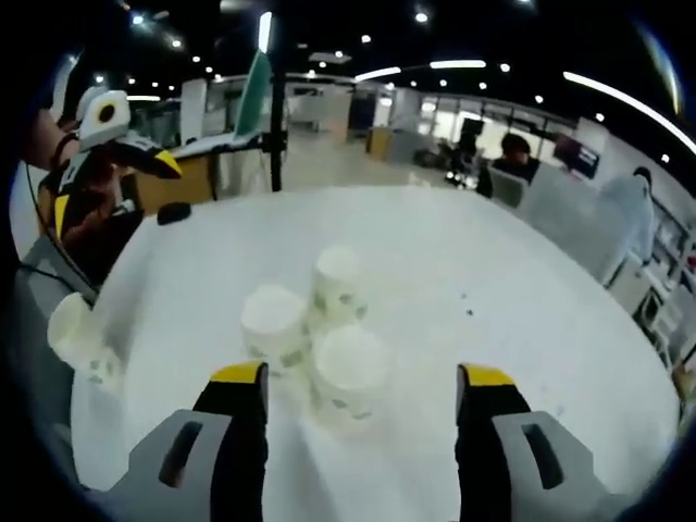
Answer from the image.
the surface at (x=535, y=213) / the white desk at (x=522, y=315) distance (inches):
23.9
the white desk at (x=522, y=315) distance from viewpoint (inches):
11.7
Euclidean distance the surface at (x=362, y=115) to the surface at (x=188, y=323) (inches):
227.5
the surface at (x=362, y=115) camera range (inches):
184.9
